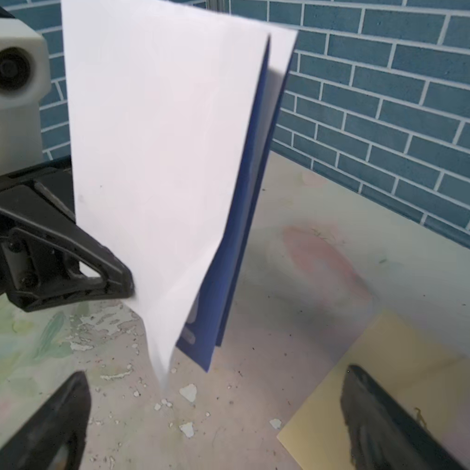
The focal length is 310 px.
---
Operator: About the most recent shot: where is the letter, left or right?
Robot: left
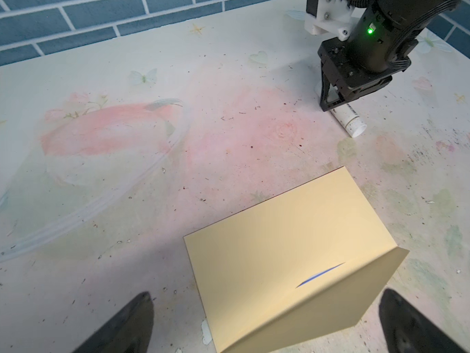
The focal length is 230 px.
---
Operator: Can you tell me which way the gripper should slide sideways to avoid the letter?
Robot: left
